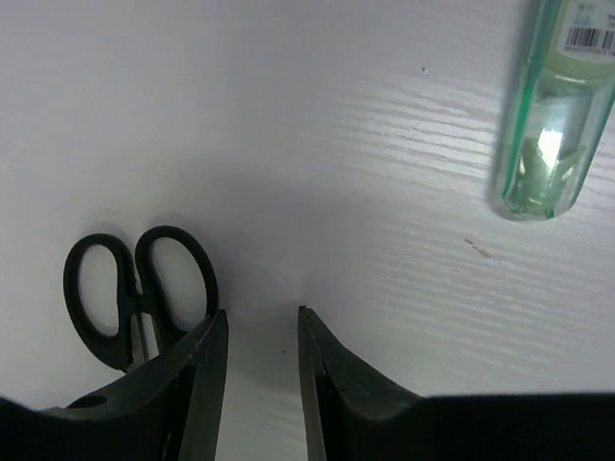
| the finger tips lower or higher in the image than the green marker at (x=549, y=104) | lower |
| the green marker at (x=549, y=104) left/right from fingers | 3.2 in to the right |
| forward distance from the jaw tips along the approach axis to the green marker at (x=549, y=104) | 1.2 in |
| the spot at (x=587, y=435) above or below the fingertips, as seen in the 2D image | below |
